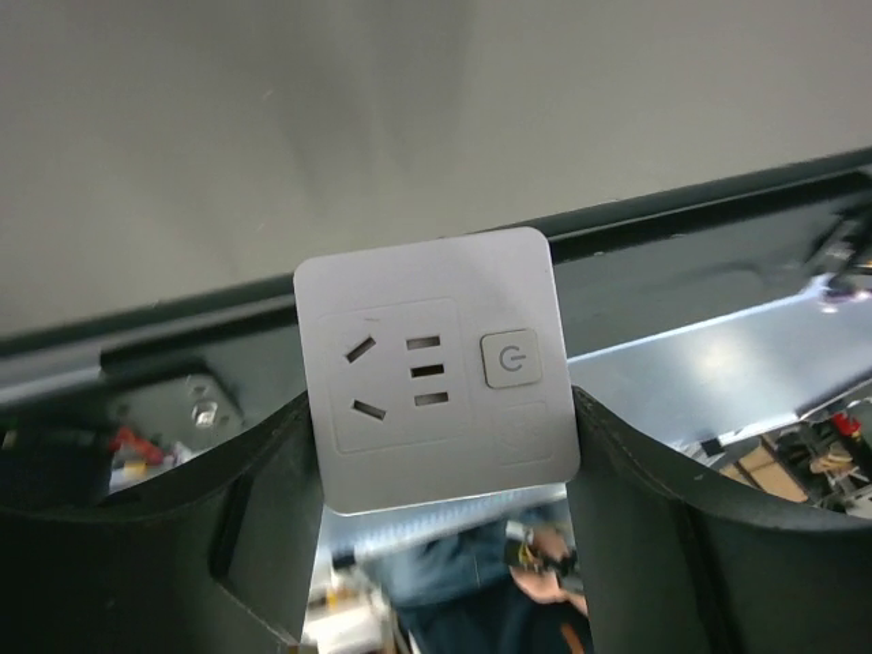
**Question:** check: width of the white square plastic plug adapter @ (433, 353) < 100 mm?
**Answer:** Yes.

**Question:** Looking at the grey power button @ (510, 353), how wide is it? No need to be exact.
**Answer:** ~12 mm.

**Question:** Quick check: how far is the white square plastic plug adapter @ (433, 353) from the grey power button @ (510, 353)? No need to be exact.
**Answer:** ~17 mm.

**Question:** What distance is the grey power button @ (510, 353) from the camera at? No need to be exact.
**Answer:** ~118 mm.

